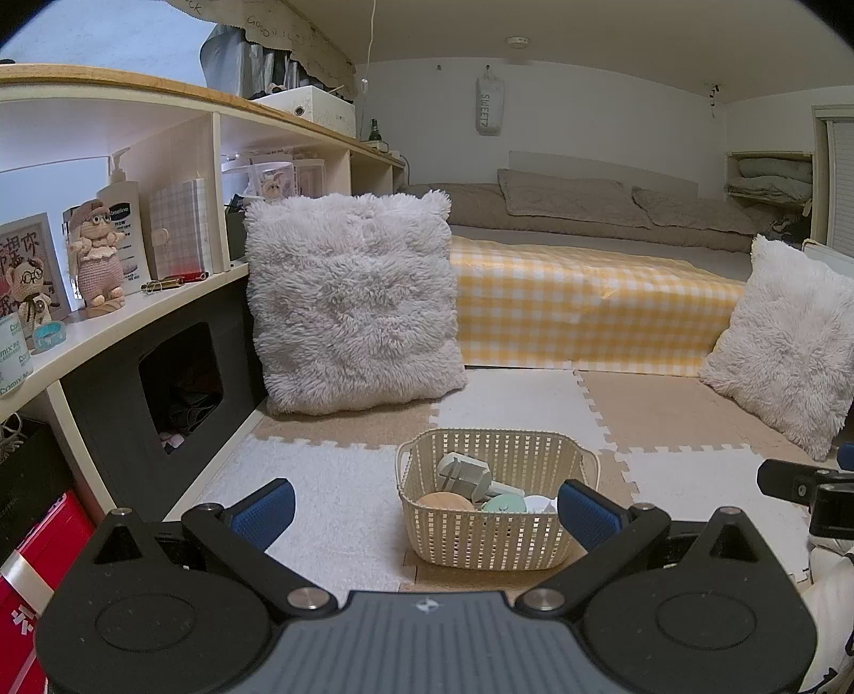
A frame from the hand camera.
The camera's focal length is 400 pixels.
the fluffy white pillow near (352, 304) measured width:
353 mm
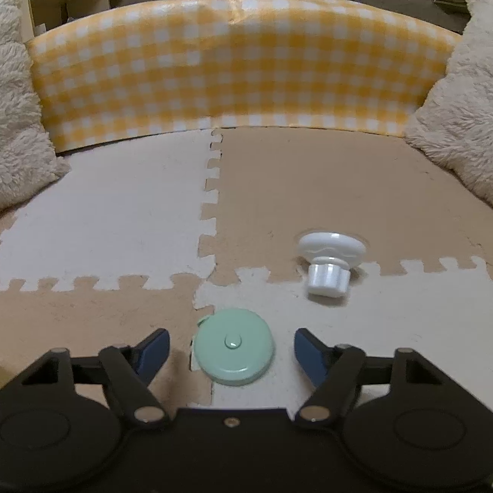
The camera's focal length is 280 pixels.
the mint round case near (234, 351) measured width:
50 mm
